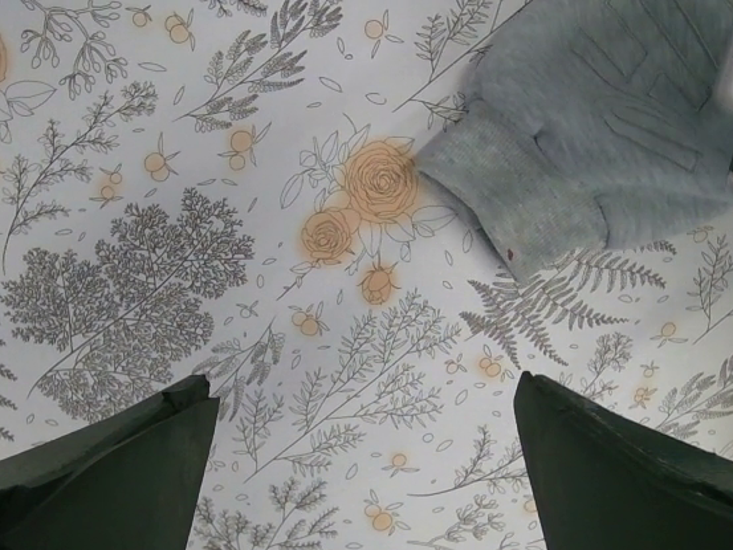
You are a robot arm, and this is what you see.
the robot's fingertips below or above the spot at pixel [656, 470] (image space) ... Above
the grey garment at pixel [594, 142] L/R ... Right
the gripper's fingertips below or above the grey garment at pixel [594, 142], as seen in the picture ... Below
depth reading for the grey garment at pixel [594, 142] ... 26 centimeters
